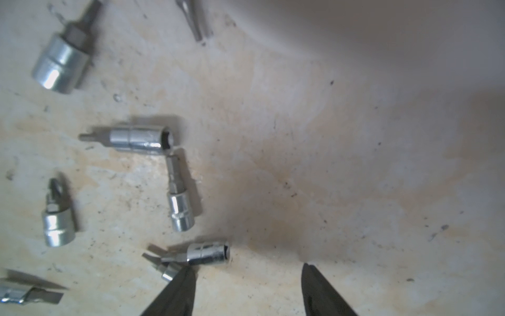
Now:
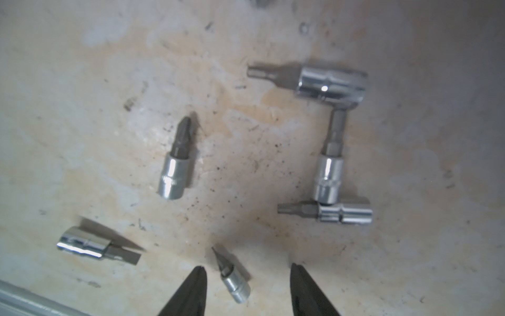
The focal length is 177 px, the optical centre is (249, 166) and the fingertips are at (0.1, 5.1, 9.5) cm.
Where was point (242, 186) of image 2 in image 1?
[125, 223]
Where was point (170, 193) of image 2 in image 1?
[60, 241]
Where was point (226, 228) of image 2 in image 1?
[127, 259]
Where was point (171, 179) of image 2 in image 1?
[56, 231]
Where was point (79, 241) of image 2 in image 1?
[2, 291]
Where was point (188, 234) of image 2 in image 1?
[98, 269]
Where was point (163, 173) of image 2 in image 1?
[44, 228]
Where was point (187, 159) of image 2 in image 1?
[65, 211]
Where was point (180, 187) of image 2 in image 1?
[70, 234]
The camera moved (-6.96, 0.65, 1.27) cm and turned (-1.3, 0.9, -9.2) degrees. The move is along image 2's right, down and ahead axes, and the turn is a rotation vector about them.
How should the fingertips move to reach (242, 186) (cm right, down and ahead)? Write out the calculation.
Same point in image 1: (125, 223)
Lens distortion: small
With the camera's turn undone = (125, 223) rotated by (1.3, -0.9, 9.2) degrees = (114, 198)
Parallax in x = 114 - 242 = -128 px
Pixels from centre = 114 - 249 = -135 px
Depth = (focal length * move right - pixels from centre * move ahead) / parallax = (177 * (-6.96) - (-135) * 1.27) / (-128) = (-1231.92 - (-171.45)) / (-128) = -1060.47 / (-128) = 8.3 cm
Right of the camera = (x - centre x) * depth / focal length = (242 - 249) * 8.3 / 177 = -0.3 cm
Down from the camera = (y - centre y) * depth / focal length = (186 - 166) * 8.3 / 177 = 0.9 cm
From the fingertips = (right, down, depth) - fingertips = (-0.3, 0.9, 8.3) - (0.1, 5.1, 9.5) = (-0.4, -4.2, -1.2) cm
Between the fingers? no
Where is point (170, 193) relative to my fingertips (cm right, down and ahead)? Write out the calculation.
Same point in image 1: (60, 241)
Lens distortion: small
With the camera's turn undone = (60, 241) rotated by (1.3, -0.9, 9.2) degrees = (46, 206)
Parallax in x = 46 - 170 = -124 px
Pixels from centre = 46 - 249 = -203 px
Depth = (focal length * move right - pixels from centre * move ahead) / parallax = (177 * (-6.96) - (-203) * 1.27) / (-124) = (-1231.92 - (-257.81)) / (-124) = -974.11 / (-124) = 7.9 cm
Right of the camera = (x - centre x) * depth / focal length = (170 - 249) * 7.9 / 177 = -3.5 cm
Down from the camera = (y - centre y) * depth / focal length = (193 - 166) * 7.9 / 177 = 1.2 cm
From the fingertips = (right, down, depth) - fingertips = (-3.5, 1.2, 7.9) - (0.1, 5.1, 9.5) = (-3.6, -3.9, -1.6) cm
Between the fingers? no
